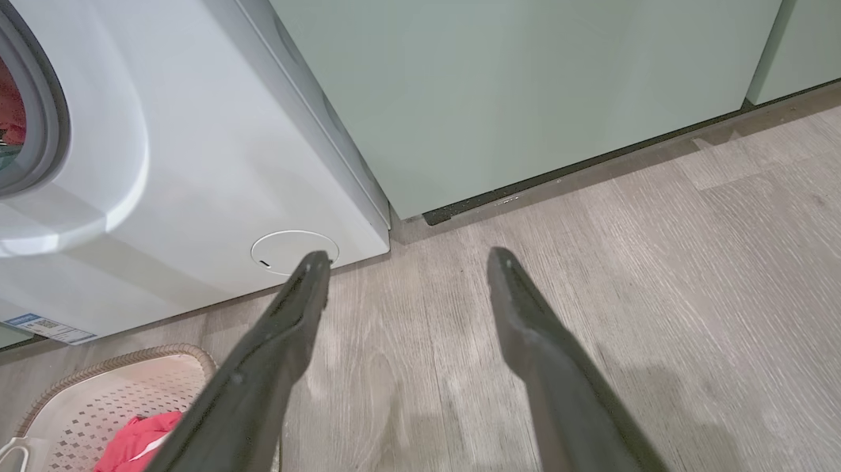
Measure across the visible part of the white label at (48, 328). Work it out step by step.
True size ≈ 10.8 cm
Edge pixels: (15, 317), (85, 340)
Size in pixels = √((85 − 15)² + (340 − 317)²) = 74 px
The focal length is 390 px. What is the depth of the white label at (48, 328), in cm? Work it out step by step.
Depth = focal length × true size ÷ size in pixels = 390 × 10.8 ÷ 74 = 56.9 cm
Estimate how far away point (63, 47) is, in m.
0.280
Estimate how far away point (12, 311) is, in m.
0.540
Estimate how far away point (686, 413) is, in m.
0.354
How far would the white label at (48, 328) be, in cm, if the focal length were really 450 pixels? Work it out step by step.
Depth = focal length × true size ÷ size in pixels = 450 × 10.8 ÷ 74 = 65.7 cm
